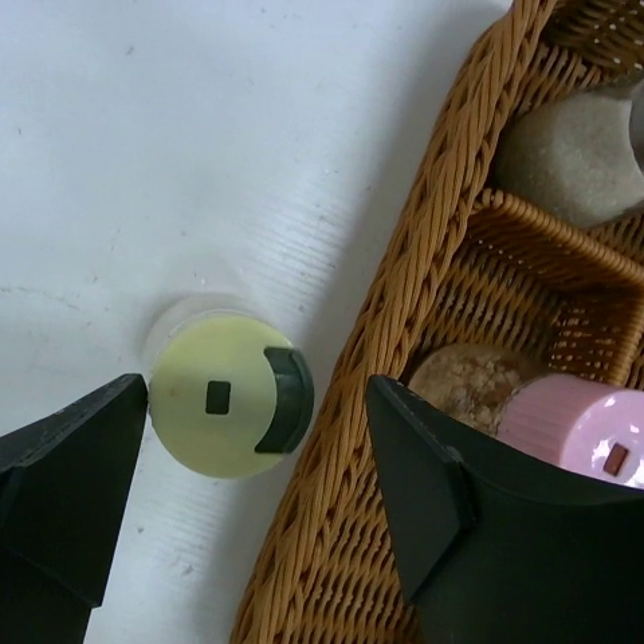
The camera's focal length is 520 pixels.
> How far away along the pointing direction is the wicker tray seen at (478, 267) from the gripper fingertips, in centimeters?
Close to 10.8 centimeters.
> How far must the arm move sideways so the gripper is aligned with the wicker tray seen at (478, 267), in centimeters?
10.9 centimeters to the right, roughly.
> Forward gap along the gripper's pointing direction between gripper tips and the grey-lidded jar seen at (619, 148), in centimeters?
Approximately 9.5 centimeters.
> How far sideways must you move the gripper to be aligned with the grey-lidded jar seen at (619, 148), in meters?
Close to 0.136 meters to the right.
